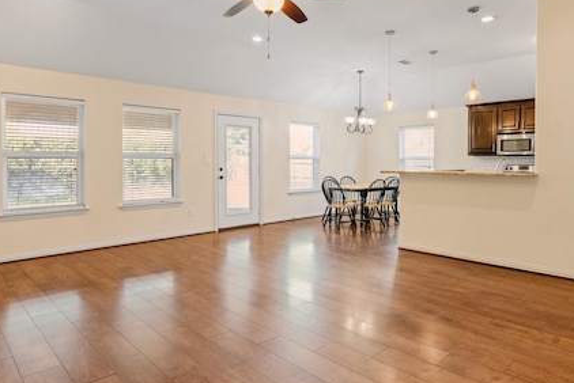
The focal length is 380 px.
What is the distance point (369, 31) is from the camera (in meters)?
4.66

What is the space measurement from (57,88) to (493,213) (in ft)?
18.0

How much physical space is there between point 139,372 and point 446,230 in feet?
11.7

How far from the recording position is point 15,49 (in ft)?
14.8

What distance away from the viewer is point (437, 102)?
24.5 feet

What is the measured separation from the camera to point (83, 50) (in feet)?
15.8

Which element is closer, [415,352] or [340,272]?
[415,352]

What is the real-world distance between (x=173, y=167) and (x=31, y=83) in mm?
2098

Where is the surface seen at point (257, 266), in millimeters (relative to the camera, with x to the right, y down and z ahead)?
(-308, 830, 4377)

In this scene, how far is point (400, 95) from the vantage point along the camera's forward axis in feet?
25.5

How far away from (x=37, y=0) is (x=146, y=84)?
1.83 metres

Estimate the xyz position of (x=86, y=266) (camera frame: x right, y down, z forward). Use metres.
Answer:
(-2.24, 0.83, 4.59)

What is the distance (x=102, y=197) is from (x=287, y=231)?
281cm

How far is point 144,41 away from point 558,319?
5241mm

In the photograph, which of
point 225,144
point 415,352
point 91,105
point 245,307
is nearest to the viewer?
point 415,352

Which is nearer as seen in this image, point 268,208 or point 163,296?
point 163,296

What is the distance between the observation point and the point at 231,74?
6075 mm

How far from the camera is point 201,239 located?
6.00m

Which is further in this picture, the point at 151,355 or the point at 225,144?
the point at 225,144

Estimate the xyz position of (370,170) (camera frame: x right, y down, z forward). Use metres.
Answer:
(2.09, -0.53, 9.28)

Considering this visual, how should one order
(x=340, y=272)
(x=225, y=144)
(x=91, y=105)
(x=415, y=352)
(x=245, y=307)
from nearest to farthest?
(x=415, y=352), (x=245, y=307), (x=340, y=272), (x=91, y=105), (x=225, y=144)

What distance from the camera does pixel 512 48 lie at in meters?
5.21

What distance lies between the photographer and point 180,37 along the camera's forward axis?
504cm
